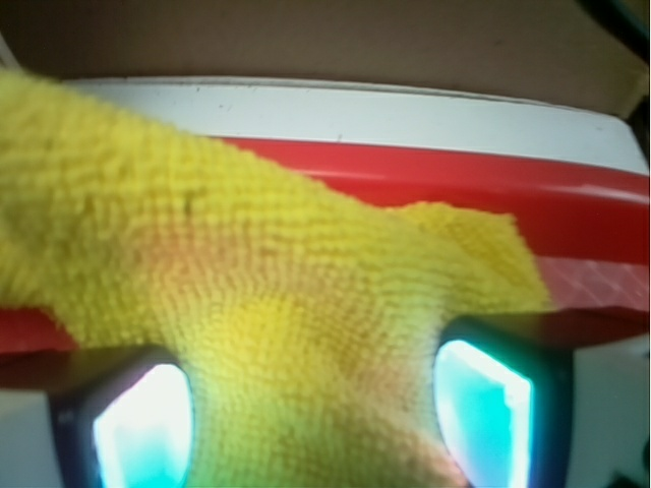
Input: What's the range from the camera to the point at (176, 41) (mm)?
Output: 107 millimeters
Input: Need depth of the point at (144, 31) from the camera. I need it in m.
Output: 0.10 meters
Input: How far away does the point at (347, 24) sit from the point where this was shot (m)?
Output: 0.10 meters
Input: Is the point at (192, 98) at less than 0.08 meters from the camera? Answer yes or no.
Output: no
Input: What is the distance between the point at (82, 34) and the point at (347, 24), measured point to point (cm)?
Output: 9 centimeters
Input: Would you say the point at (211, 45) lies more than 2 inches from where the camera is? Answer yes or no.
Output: yes
